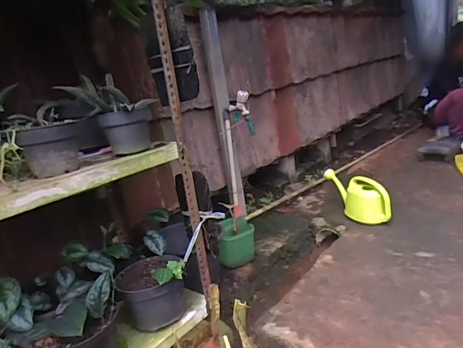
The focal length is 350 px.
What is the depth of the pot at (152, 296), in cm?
90.7
